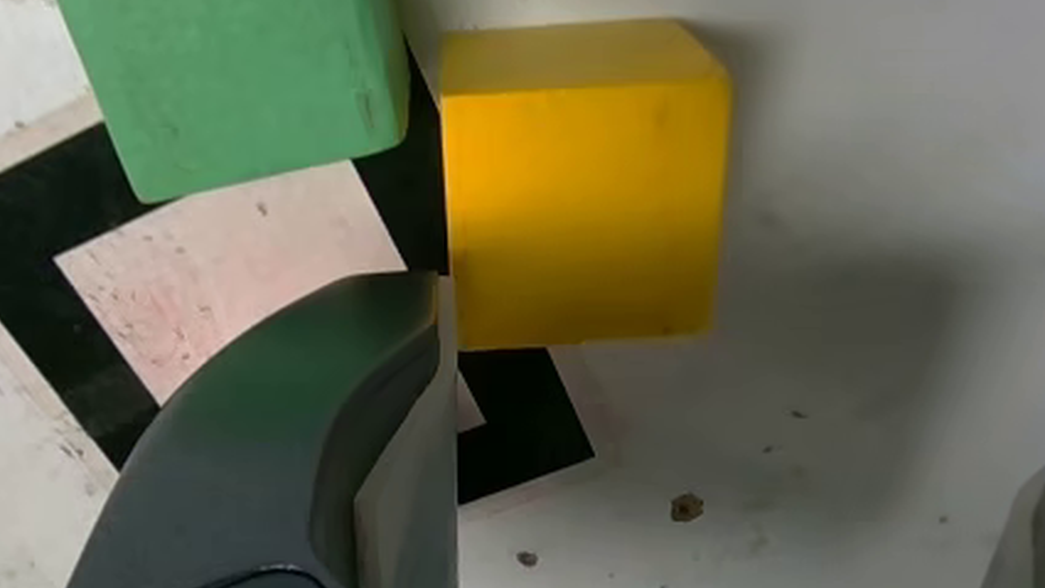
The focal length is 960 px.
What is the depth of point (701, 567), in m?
0.224
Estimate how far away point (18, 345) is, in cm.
19.7
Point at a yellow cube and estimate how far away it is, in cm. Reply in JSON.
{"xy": [583, 131], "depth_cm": 12.7}
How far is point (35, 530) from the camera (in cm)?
22.8
